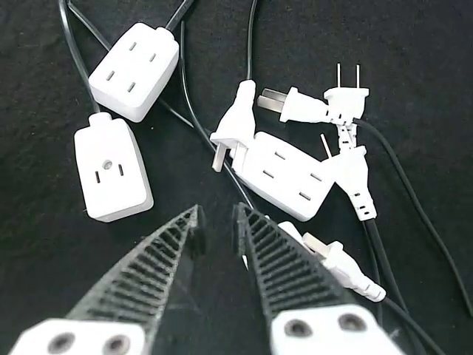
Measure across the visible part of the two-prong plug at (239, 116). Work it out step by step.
Actual span ≈ 5.4 cm
Endpoints: (217, 171), (254, 83)
Span in the image = sqrt((254 - 217)^2 + (171 - 83)^2) = 95 px
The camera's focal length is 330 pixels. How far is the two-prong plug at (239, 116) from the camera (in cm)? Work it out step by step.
Distance = focal length * actual span / span in the image = 330 * 5.4 / 95 = 18.8 cm
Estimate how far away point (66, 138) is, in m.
0.191
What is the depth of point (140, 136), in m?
0.194
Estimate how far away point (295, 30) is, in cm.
21.3
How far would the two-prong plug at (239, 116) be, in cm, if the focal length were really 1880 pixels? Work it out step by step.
Distance = focal length * actual span / span in the image = 1880 * 5.4 / 95 = 106.9 cm
